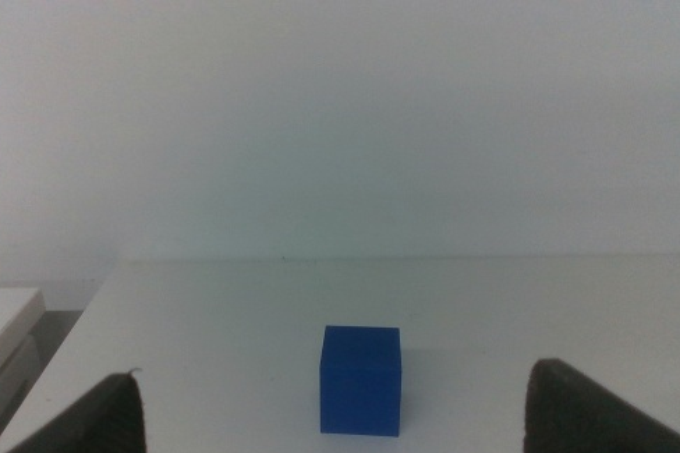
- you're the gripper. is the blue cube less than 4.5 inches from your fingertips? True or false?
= false
